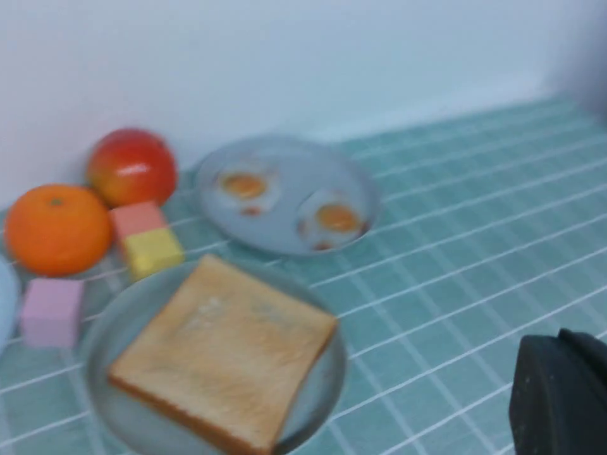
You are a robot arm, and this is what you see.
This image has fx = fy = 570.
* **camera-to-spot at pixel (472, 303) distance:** 0.531 m
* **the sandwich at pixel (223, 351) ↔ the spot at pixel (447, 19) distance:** 0.487 m
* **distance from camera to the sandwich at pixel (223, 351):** 0.380 m
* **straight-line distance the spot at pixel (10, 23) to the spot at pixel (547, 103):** 0.789 m
